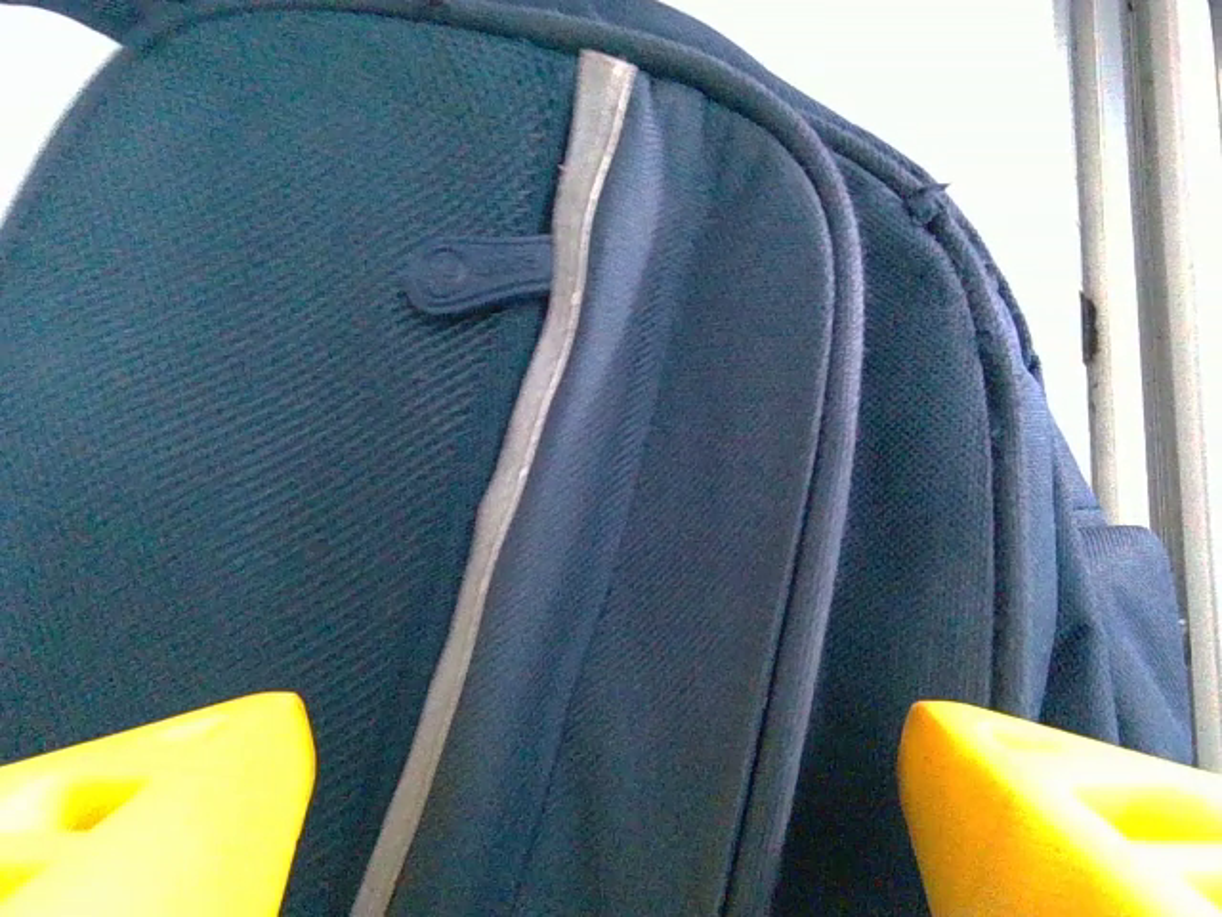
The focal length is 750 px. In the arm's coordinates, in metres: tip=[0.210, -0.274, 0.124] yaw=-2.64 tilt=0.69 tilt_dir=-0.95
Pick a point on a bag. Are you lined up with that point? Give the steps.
Bag: at (506, 386)
Spot straight below the gripper: (610, 731)
Offset right in the picture ≈ -0.016 m
Offset up in the picture ≈ 0.050 m
Picture right, in the arm's axes = (cos(yaw), sin(yaw)) = (cos(-2.64), sin(-2.64)) = (-0.877, -0.481)
Picture up, in the arm's axes = (-sin(yaw), cos(yaw)) = (0.481, -0.877)
Move = offset right · picture right + offset up · picture up = -0.016 · (-0.877, -0.481) + 0.050 · (0.481, -0.877) = (0.038, -0.036) m
New position = tip + move = (0.210, -0.274) + (0.038, -0.036) = (0.248, -0.310) m
Distance to move = √(0.038² + (-0.036)²) = 0.052 m
Lined up (within 0.02 m)? 0.052 ≥ 0.02, so no
